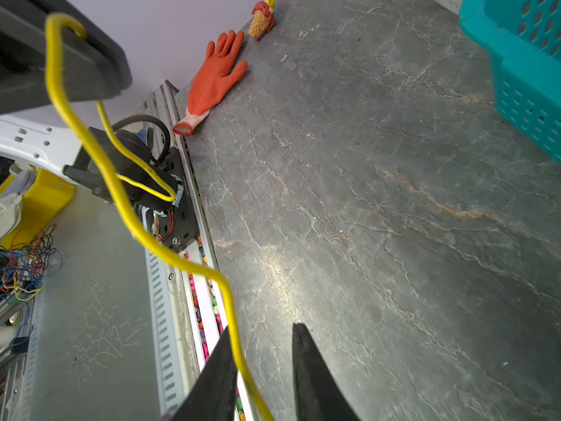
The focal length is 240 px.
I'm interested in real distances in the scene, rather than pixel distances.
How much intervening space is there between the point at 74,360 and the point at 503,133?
26.35 inches

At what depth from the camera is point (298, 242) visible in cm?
28.4

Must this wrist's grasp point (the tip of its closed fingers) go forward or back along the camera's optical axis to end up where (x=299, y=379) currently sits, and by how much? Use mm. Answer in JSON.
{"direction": "back", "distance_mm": 27}

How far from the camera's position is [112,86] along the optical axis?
84 millimetres

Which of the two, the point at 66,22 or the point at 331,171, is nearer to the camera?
the point at 66,22

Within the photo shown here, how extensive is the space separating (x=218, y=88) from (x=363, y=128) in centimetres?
28.0

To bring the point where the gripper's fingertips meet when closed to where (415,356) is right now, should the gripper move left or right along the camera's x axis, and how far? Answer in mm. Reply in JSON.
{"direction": "right", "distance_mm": 119}

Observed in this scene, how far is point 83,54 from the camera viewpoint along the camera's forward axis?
0.245ft

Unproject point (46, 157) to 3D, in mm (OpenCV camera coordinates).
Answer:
(-283, -60, 264)

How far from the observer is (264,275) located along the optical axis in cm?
29.1

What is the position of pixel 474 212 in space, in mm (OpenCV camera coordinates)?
(170, 1, 221)

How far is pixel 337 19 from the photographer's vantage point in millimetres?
363

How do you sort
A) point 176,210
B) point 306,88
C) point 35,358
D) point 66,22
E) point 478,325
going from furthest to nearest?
point 35,358
point 176,210
point 306,88
point 478,325
point 66,22

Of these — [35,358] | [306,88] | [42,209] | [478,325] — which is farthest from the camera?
[42,209]

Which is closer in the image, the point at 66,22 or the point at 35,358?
the point at 66,22

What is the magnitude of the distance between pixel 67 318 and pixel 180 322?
31.0cm

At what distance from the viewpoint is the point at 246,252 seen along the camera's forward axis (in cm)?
31.2

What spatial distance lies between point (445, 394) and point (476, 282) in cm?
8.6

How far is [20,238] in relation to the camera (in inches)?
22.43

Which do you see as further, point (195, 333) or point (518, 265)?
point (195, 333)

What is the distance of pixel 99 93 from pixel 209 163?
12.45 inches

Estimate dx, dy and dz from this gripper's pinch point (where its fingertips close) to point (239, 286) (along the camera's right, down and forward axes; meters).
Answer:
(-0.046, 0.044, 0.207)

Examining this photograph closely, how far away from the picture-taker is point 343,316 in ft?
0.793

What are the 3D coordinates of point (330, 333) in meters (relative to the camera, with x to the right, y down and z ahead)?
(0.049, 0.114, 0.242)

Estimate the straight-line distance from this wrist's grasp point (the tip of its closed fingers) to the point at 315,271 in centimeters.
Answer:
17.7

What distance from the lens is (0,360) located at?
479 mm

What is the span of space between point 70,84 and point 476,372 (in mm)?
298
